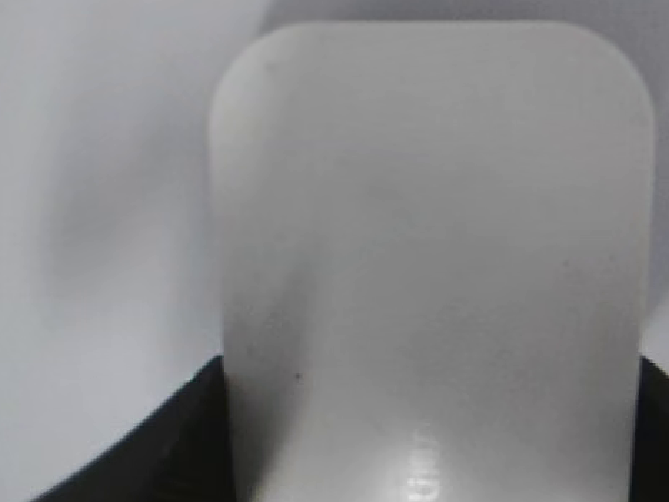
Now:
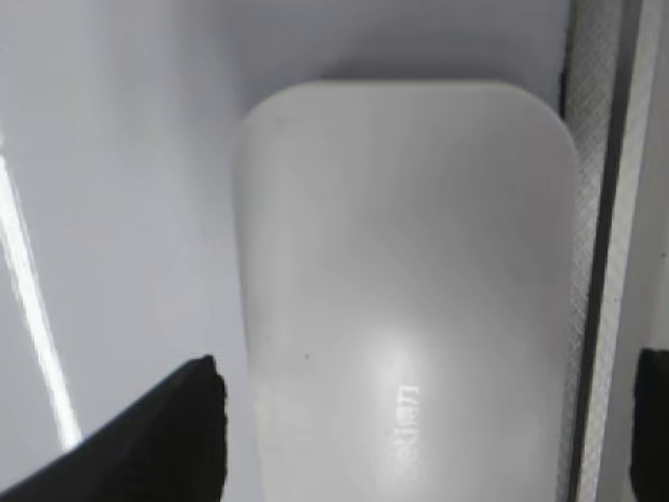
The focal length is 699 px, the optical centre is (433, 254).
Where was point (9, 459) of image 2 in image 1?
out of view
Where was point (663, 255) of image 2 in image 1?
out of view
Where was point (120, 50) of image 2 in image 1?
out of view
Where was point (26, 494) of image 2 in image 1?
on the gripper
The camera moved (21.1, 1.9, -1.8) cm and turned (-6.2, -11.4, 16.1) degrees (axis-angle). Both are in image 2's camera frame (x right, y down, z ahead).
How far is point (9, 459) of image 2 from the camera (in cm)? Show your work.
In image 1: out of view, so can't triangulate
Depth ≈ 19.0 cm
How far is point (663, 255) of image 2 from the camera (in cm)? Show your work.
In image 1: out of view, so can't triangulate
Depth ≈ 17.2 cm
